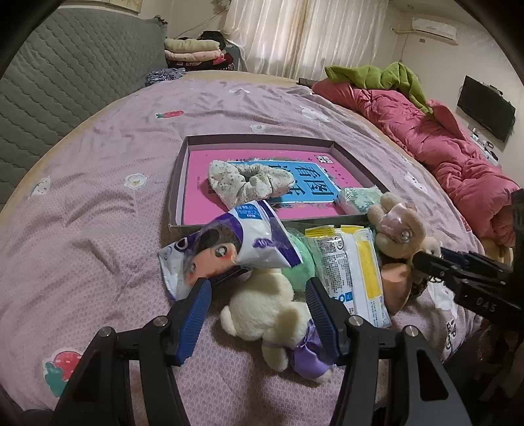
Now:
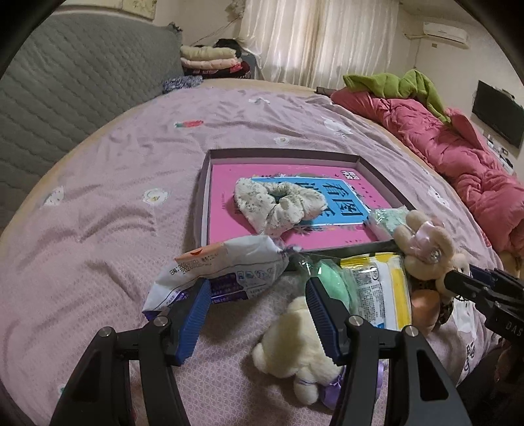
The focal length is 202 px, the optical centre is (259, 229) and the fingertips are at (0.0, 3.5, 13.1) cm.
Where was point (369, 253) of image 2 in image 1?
[334, 224]
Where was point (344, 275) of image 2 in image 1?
[308, 244]
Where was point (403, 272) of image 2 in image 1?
[372, 246]
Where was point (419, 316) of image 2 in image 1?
[391, 288]
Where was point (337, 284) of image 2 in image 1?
[301, 251]
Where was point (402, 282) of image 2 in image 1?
[370, 254]
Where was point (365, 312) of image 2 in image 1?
[331, 280]
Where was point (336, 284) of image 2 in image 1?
[301, 251]
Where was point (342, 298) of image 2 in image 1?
[308, 265]
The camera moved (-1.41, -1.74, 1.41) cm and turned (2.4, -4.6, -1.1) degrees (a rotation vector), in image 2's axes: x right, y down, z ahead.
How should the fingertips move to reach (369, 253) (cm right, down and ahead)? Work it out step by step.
In image 1: (334, 224)
Lens distortion: too large to triangulate
Estimated depth ≈ 17.0 cm
Right of the camera ≈ 10.4 cm
Down from the camera ≈ 2.2 cm
From the fingertips = (right, down, depth) − fingertips = (10.4, 2.2, 17.0) − (0.0, 3.5, 13.1) = (10.4, -1.3, 3.9) cm
Between the fingers? no
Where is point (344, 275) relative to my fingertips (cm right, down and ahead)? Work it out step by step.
In image 1: (308, 244)
Lens distortion: too large to triangulate
Estimated depth ≈ 15.8 cm
Right of the camera ≈ 7.2 cm
Down from the camera ≈ 3.9 cm
From the fingertips = (right, down, depth) − fingertips = (7.2, 3.9, 15.8) − (0.0, 3.5, 13.1) = (7.2, 0.4, 2.7) cm
Between the fingers? no
